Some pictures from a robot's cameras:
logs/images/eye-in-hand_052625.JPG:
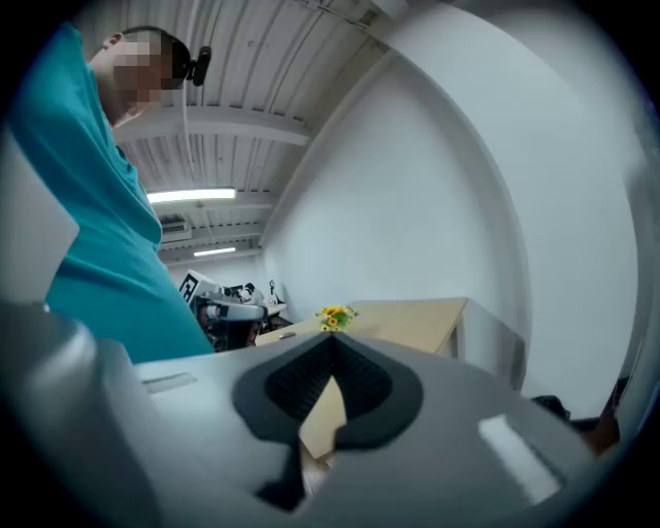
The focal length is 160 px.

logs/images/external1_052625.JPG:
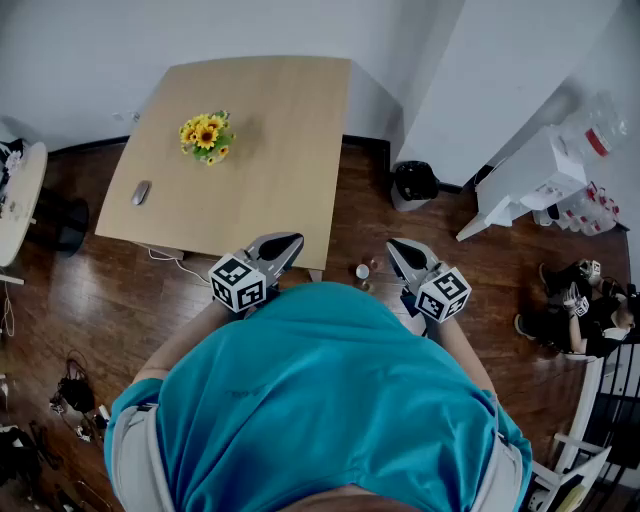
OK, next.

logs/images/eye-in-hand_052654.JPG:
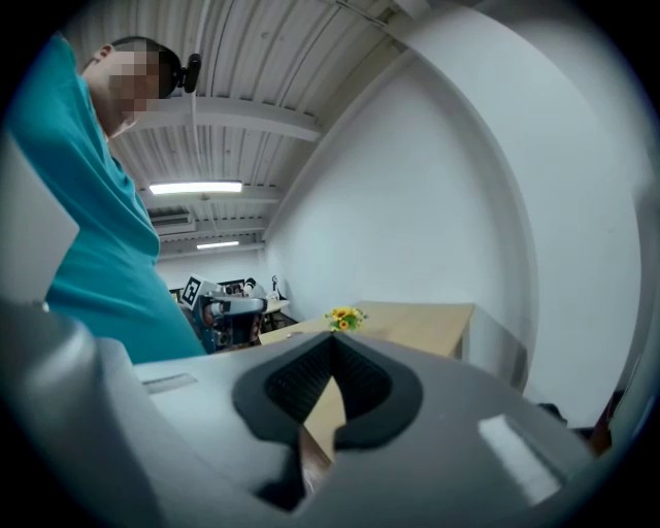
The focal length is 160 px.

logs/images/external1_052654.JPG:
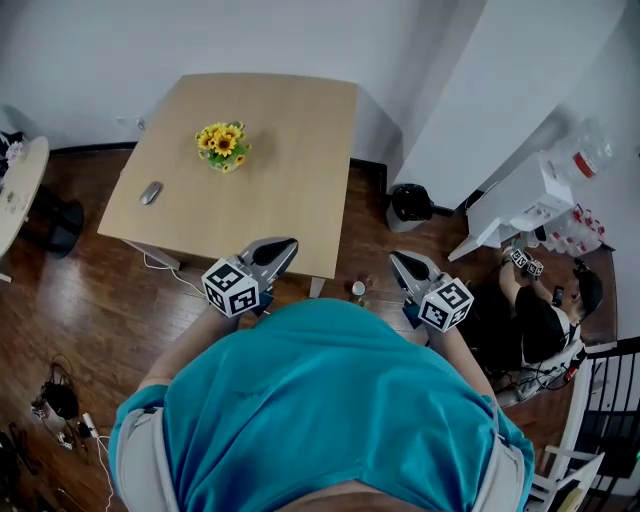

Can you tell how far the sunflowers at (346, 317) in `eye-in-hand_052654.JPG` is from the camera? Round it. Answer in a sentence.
I'd estimate 0.7 m.
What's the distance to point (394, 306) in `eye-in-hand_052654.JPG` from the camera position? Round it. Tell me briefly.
Roughly 1.1 m.
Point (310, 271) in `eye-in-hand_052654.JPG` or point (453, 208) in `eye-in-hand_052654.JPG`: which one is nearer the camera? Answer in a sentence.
Point (453, 208) in `eye-in-hand_052654.JPG` is nearer.
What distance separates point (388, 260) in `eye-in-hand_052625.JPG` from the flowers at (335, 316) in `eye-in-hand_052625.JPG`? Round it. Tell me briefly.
0.7 m
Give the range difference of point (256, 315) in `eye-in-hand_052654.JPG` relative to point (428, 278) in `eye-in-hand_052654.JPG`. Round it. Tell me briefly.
Roughly -0.7 m.
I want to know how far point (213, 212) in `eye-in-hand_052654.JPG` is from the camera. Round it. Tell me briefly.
Looks like 3.2 m.
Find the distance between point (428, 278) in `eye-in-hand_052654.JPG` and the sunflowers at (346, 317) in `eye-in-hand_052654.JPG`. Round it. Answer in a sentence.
It comes to 0.7 m.
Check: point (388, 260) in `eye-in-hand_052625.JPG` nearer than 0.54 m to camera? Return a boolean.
False
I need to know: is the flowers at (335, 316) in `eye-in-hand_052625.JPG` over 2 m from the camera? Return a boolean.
False
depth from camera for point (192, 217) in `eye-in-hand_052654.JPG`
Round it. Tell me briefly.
Looks like 2.8 m.
